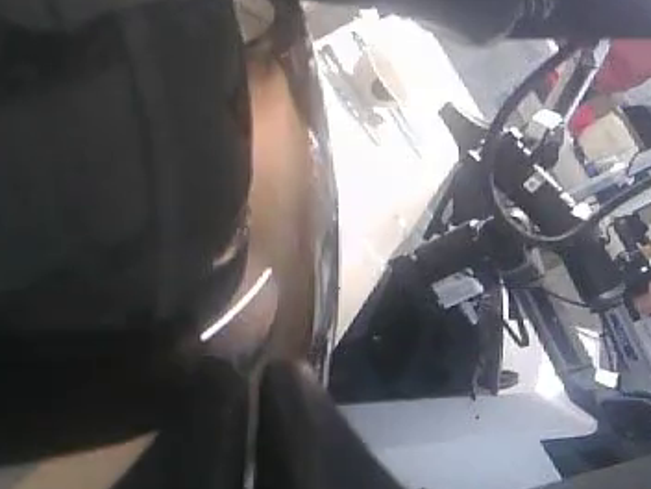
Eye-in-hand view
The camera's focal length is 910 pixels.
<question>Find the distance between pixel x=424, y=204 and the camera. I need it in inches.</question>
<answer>Depth: 55.3 in.</answer>
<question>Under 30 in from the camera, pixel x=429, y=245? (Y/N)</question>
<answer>N.</answer>
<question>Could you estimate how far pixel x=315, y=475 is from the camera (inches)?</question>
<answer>3.4 in or so.</answer>
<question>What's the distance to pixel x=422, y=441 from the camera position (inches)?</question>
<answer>About 41.6 in from the camera.</answer>
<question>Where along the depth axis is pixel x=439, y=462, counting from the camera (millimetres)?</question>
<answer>That's 1016 mm.</answer>
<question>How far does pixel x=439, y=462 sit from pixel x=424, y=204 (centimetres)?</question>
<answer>49.1 cm</answer>
